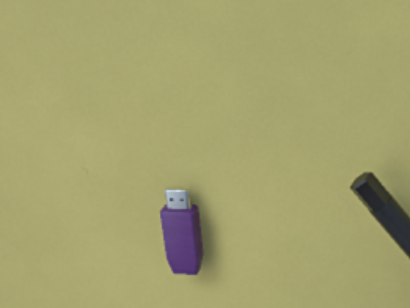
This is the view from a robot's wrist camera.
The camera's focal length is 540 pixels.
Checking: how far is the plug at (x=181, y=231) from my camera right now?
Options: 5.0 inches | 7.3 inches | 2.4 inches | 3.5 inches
7.3 inches
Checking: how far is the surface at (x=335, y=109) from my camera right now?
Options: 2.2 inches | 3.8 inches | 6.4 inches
6.4 inches
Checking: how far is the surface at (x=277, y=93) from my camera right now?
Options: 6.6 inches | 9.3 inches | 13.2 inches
6.6 inches
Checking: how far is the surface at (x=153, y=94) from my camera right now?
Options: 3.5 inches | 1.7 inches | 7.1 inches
7.1 inches
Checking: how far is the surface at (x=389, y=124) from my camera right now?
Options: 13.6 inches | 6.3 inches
6.3 inches
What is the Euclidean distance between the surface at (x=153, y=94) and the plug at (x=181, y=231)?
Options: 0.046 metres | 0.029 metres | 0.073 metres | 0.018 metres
0.046 metres
